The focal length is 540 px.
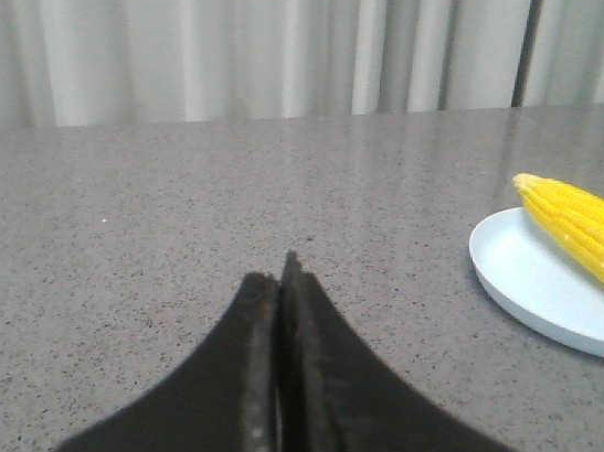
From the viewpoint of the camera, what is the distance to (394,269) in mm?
430

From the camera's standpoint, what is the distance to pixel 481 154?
646 mm

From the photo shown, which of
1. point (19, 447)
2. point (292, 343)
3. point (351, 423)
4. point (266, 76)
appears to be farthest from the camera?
point (266, 76)

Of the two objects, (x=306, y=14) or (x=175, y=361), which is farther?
(x=306, y=14)

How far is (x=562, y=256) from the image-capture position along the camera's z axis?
44.8 centimetres

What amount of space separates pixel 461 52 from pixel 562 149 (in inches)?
8.82

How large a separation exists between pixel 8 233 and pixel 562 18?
0.760 m

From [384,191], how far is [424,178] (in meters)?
0.059

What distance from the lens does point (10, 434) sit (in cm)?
29.0

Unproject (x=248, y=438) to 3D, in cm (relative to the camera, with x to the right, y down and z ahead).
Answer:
(-0.6, 2.4, 6.3)

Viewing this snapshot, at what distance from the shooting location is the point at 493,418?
306mm

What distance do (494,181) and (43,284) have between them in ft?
1.450

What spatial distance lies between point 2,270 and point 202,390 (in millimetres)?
413

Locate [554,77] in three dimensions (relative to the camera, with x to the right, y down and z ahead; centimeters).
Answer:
(38.0, -22.4, 82.2)

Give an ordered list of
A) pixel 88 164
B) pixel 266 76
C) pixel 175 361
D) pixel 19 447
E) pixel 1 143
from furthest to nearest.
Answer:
1. pixel 266 76
2. pixel 1 143
3. pixel 88 164
4. pixel 175 361
5. pixel 19 447

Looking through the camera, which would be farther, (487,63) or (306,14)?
(487,63)

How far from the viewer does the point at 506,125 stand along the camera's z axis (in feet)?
2.439

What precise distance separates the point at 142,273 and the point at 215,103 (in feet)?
1.283

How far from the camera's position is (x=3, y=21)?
662 millimetres

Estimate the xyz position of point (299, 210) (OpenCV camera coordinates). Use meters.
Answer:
(-0.002, -0.015, 0.516)

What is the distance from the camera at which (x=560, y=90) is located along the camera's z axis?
834 mm

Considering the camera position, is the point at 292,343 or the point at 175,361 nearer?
the point at 292,343

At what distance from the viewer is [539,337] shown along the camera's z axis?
1.191ft
